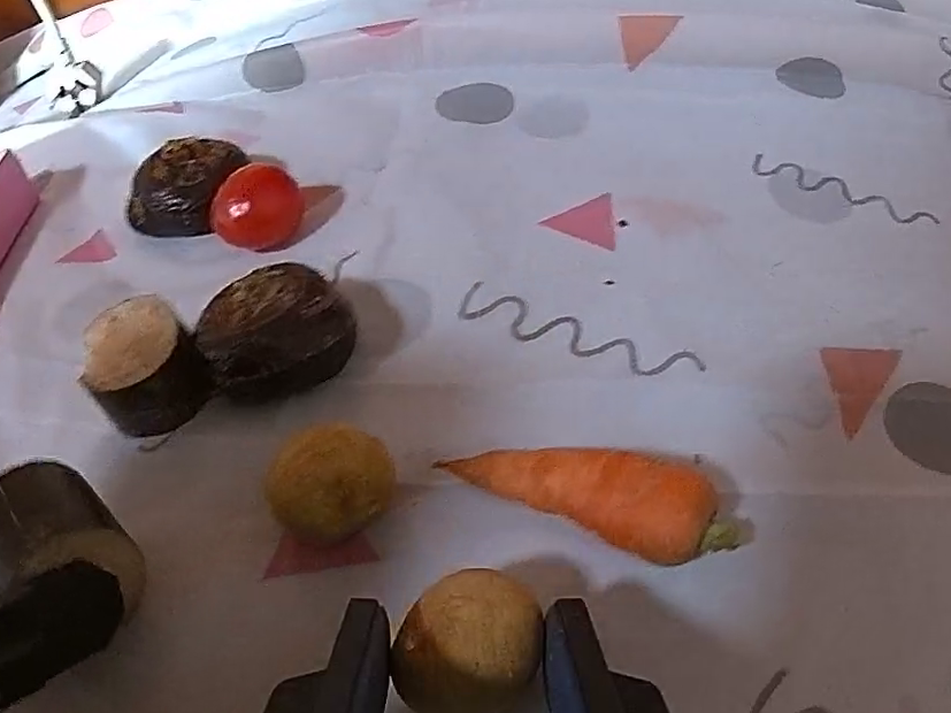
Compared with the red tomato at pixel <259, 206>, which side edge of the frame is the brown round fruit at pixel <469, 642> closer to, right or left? Right
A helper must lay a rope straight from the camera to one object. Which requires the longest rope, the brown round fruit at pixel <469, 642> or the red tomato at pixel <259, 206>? The red tomato
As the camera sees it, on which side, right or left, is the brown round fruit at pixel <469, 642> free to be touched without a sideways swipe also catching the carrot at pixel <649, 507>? Left
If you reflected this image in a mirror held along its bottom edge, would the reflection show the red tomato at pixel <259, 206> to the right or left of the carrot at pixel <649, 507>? Left
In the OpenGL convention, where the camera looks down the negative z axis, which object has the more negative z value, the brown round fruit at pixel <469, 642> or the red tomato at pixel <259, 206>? The red tomato
